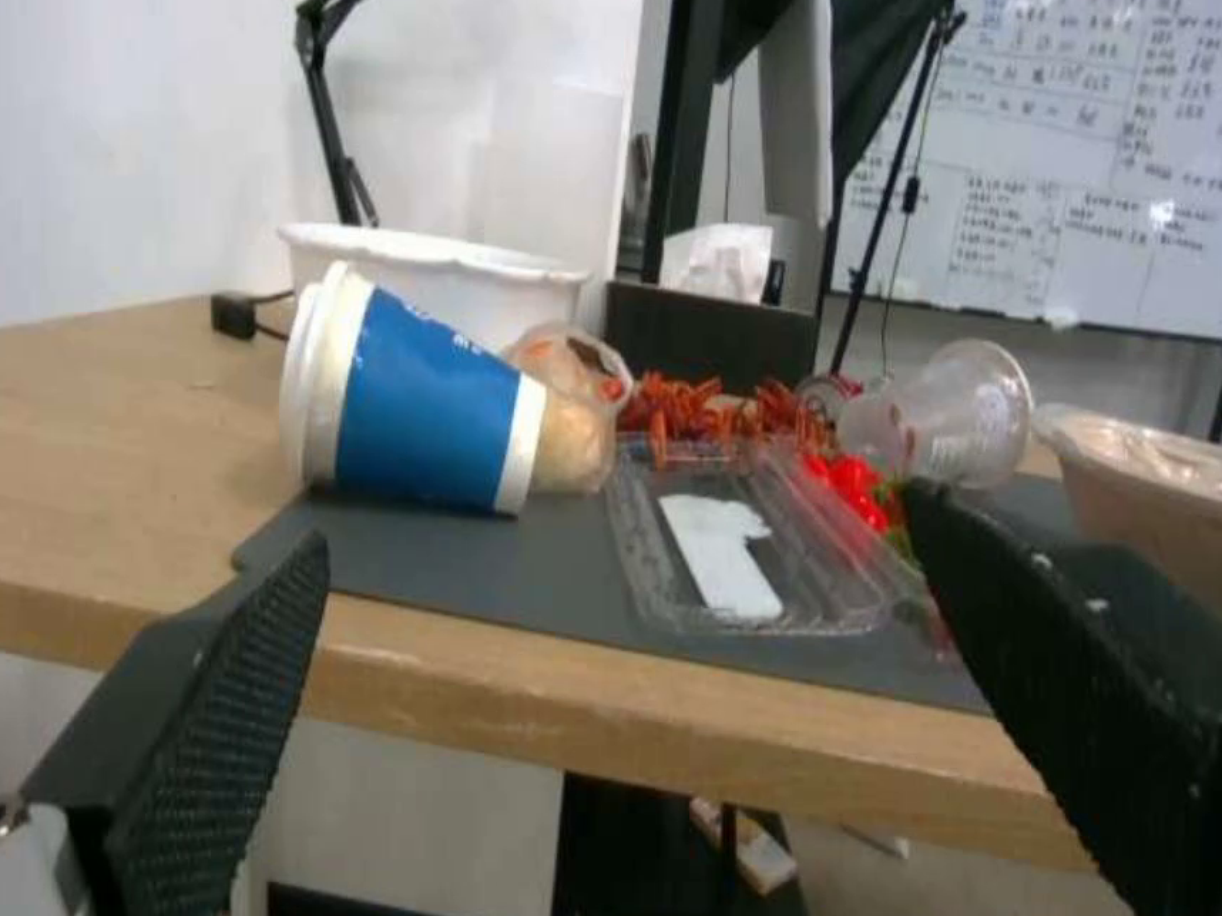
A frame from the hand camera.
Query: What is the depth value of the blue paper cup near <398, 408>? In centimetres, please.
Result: approx. 32.6 centimetres
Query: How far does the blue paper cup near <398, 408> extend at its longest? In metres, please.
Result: approx. 0.122 metres
